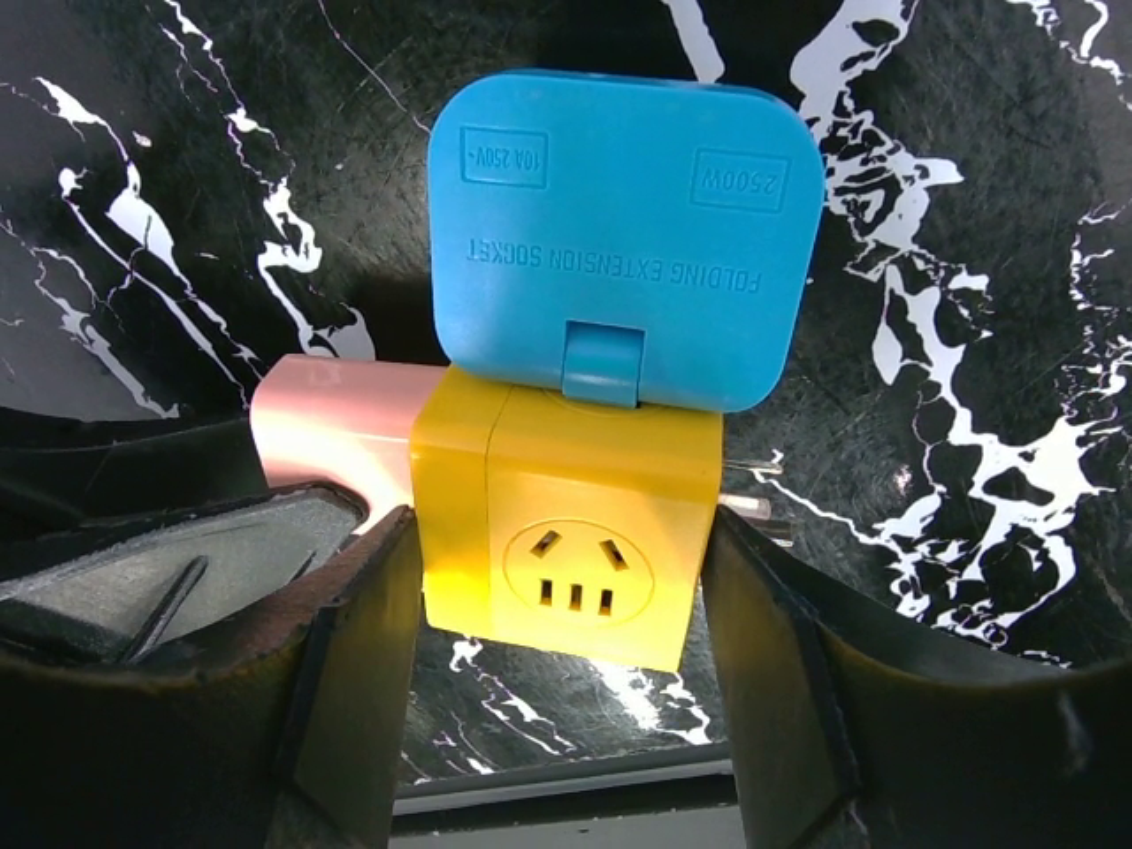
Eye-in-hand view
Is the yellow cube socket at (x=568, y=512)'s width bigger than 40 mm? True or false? true
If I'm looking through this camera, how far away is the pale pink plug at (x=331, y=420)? 150 mm
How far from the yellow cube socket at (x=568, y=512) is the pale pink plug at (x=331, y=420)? 58 mm
